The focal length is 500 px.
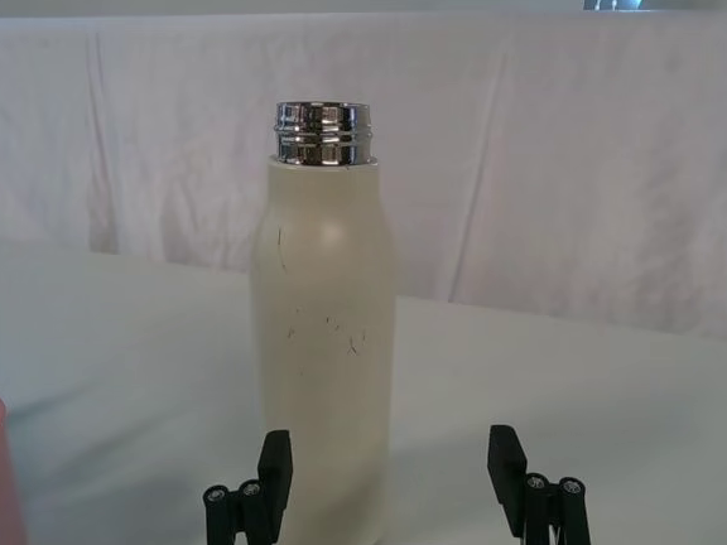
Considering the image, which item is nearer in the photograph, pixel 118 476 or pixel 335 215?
pixel 335 215

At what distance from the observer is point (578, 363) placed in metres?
0.449

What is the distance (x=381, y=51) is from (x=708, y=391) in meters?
0.467

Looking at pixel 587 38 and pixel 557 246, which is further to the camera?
pixel 557 246

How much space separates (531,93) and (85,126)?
61.4 cm

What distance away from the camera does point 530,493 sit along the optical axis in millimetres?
145

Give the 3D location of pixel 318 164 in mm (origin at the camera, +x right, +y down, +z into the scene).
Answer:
(-17, -42, 194)

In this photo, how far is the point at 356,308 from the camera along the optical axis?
20.7 cm

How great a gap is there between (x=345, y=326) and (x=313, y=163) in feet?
0.218

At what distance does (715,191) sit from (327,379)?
1.643 feet

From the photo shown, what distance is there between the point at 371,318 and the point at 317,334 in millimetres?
25

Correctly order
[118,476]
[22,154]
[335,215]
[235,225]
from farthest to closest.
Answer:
[22,154]
[235,225]
[118,476]
[335,215]

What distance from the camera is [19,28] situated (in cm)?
70.5

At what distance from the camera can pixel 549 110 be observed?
1.725 feet

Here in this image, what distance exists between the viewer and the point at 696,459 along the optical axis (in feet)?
1.086

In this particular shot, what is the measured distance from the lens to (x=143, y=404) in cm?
38.2

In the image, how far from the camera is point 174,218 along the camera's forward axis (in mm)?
729

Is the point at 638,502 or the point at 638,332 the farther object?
the point at 638,332

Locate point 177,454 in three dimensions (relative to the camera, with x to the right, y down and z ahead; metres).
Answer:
(-0.125, 0.122, 0.331)

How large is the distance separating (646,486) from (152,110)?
69.6 cm

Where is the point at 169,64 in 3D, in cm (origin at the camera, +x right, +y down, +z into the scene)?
(-25.1, -27.0, 65.1)

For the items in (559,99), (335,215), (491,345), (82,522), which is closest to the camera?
(335,215)

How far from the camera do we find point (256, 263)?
8.26 inches
